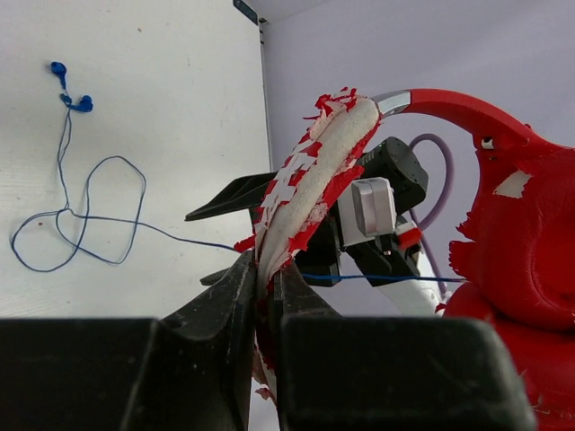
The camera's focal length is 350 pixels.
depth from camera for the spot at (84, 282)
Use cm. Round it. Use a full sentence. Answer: The spot at (84, 282) has a depth from the camera of 46 cm.
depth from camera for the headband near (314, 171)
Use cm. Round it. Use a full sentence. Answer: The headband near (314, 171) has a depth from the camera of 12 cm.
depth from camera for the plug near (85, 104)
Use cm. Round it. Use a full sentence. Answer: The plug near (85, 104) has a depth from the camera of 47 cm.
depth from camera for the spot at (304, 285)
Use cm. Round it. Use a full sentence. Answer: The spot at (304, 285) has a depth from the camera of 10 cm.
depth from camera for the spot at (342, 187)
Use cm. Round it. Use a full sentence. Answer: The spot at (342, 187) has a depth from the camera of 12 cm.
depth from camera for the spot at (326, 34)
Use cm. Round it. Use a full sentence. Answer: The spot at (326, 34) has a depth from the camera of 89 cm.
